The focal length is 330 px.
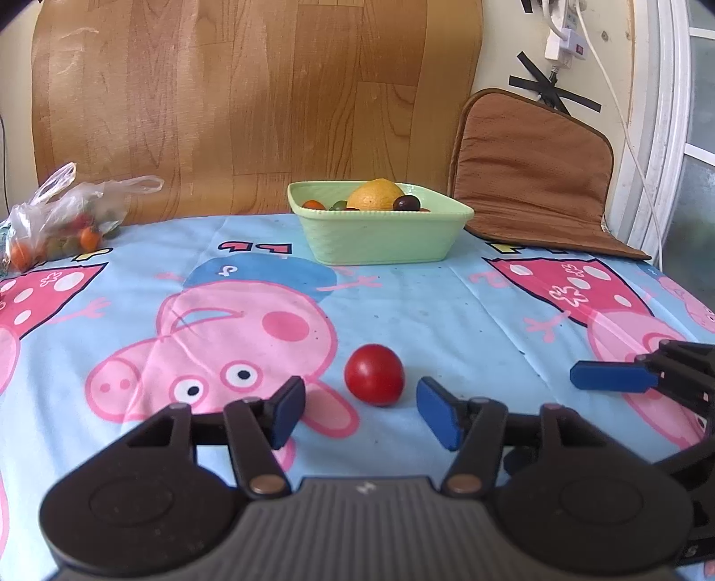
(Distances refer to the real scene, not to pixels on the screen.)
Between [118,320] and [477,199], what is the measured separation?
1.639 feet

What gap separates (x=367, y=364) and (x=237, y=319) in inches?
4.21

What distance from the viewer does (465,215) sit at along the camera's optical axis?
11.06 inches

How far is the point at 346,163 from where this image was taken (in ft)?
1.503

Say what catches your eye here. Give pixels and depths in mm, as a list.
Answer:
- green bowl (380, 233): 269 mm
- tablecloth (425, 304): 242 mm

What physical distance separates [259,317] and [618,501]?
212 millimetres

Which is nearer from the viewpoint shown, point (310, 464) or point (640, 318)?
point (310, 464)

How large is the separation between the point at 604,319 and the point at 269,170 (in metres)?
0.456

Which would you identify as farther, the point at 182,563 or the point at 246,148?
the point at 246,148

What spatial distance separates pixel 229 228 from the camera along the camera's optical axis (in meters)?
0.365

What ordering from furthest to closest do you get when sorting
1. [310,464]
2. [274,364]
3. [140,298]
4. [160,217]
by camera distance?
[160,217] > [140,298] > [274,364] > [310,464]

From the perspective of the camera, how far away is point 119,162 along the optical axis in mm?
376

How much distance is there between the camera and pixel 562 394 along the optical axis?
168mm

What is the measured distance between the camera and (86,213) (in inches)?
11.57

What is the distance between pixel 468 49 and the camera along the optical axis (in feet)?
1.162

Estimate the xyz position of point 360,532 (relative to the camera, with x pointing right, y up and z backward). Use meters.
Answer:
(-0.001, -0.036, -0.045)

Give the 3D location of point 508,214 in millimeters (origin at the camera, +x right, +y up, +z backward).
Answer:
(230, 151, -491)

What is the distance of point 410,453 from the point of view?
13.6 cm
